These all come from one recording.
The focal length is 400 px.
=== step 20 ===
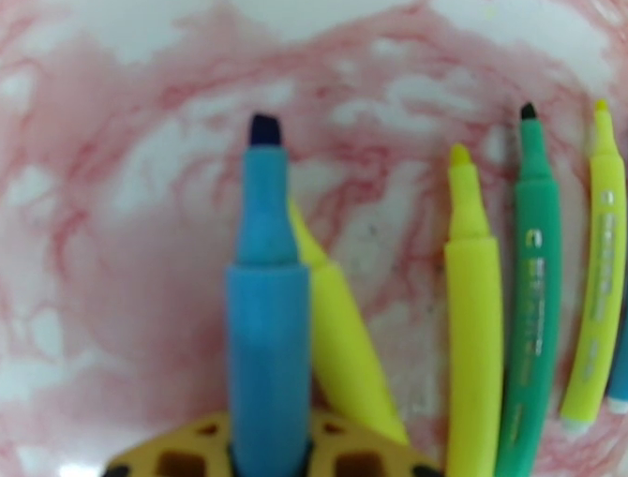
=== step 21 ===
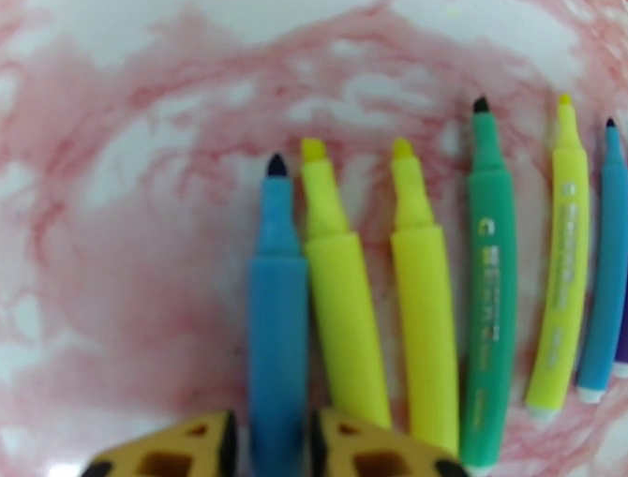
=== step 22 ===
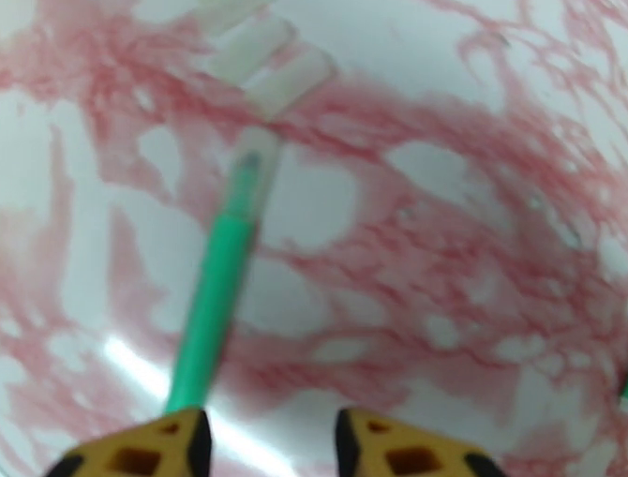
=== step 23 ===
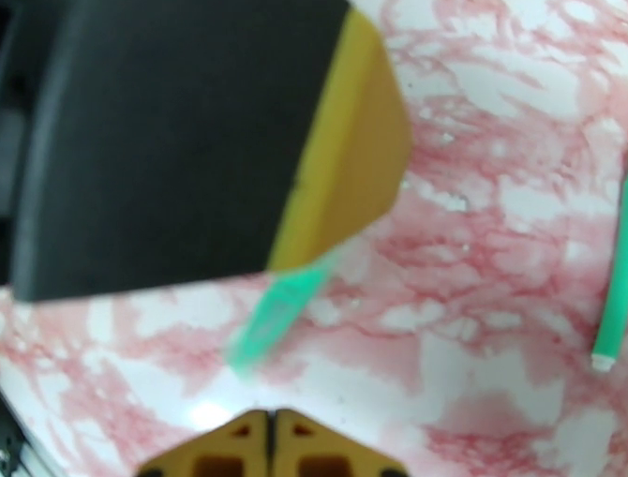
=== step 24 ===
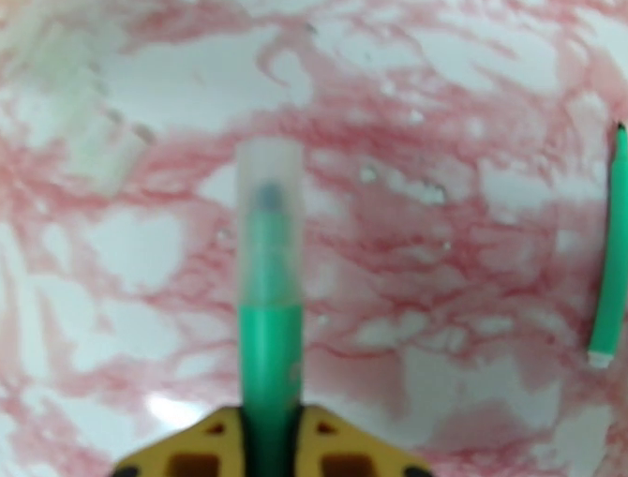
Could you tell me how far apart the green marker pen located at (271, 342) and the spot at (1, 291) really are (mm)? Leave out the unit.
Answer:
213
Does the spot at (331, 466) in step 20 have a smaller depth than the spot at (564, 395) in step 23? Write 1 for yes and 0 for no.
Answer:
1
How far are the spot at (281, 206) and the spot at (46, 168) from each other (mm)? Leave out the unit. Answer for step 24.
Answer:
191
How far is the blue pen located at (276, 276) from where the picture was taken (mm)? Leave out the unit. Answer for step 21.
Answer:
91
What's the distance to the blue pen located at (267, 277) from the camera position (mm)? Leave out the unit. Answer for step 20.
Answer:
59
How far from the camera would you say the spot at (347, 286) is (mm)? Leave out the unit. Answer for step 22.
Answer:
152
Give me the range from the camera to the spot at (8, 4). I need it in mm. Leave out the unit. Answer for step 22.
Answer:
153
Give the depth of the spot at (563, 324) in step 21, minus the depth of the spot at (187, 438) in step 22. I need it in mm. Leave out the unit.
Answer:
39
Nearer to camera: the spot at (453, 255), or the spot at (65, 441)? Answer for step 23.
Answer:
spot at (453, 255)
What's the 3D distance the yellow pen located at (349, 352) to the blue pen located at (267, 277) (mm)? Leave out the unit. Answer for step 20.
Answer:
36
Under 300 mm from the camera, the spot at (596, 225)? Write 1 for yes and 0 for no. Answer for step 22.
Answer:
1
